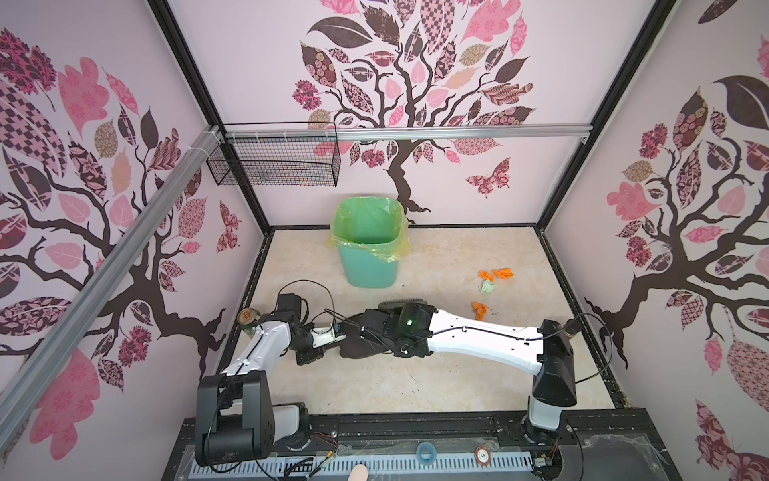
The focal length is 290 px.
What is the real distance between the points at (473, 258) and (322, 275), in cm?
58.1
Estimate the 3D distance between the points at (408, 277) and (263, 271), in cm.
54.4
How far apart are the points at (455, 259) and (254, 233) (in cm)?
82.5
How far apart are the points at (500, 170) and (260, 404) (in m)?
1.045
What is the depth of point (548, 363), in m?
0.426
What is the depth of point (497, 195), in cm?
118.3
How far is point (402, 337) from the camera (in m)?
0.514
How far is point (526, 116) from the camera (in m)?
0.929
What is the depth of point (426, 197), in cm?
118.8
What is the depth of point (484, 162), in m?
1.066
